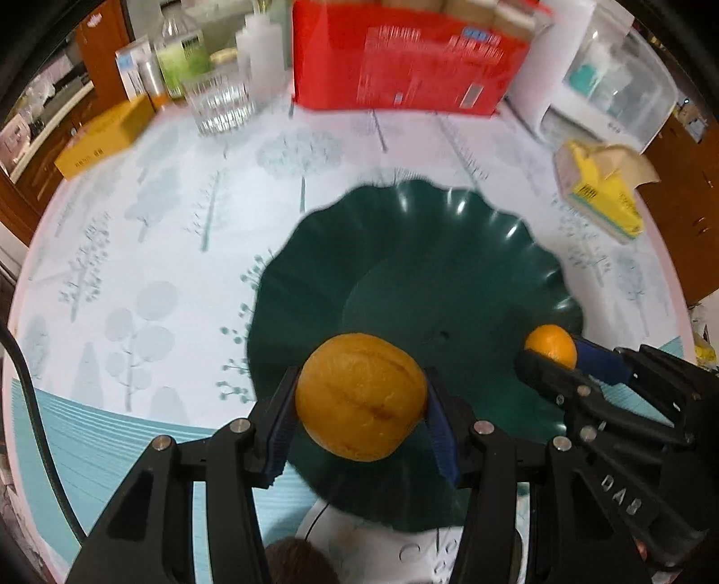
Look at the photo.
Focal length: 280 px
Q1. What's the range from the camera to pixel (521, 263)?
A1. approx. 19.4 centimeters

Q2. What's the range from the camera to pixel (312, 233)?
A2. approx. 17.5 centimeters

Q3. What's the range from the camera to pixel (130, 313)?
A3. approx. 16.8 centimeters

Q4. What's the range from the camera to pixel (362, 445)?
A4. approx. 8.3 centimeters

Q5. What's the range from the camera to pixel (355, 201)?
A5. approx. 18.5 centimeters

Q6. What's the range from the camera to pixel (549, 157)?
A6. approx. 28.8 centimeters

